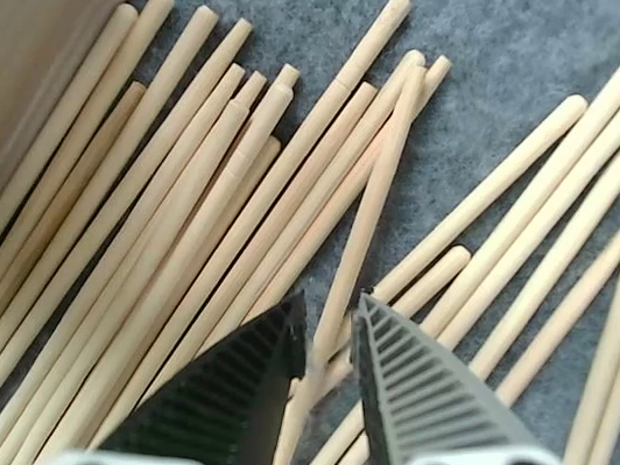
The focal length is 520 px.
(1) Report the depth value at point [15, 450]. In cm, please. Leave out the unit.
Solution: 17.2
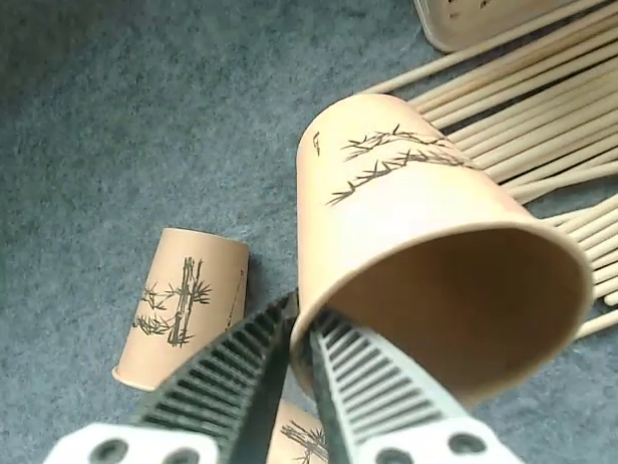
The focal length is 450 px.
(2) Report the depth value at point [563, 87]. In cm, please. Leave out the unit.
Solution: 23.5
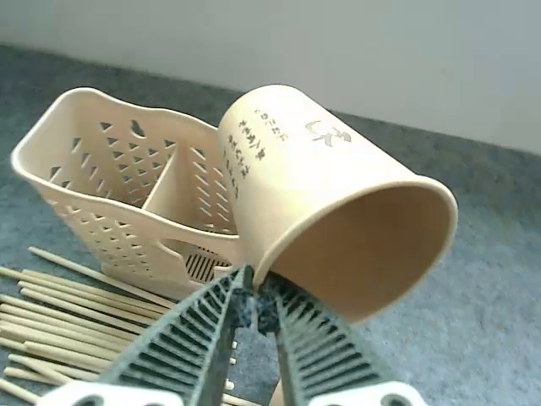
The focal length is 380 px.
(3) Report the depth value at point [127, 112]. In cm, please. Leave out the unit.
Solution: 25.6
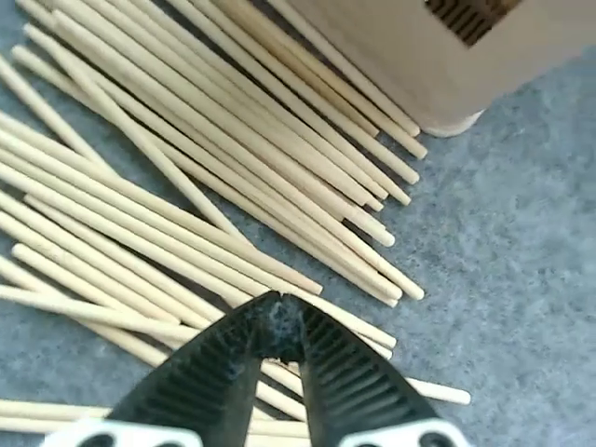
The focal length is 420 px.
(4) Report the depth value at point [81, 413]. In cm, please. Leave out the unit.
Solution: 16.3
